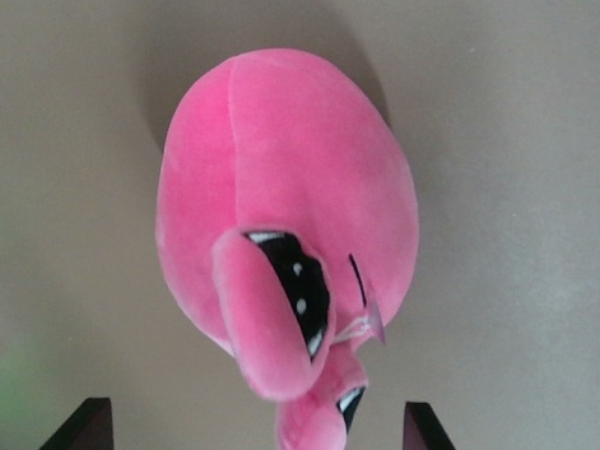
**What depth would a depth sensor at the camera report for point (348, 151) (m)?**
0.225 metres

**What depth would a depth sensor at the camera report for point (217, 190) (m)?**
0.206 metres

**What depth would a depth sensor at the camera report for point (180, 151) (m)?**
0.227 metres

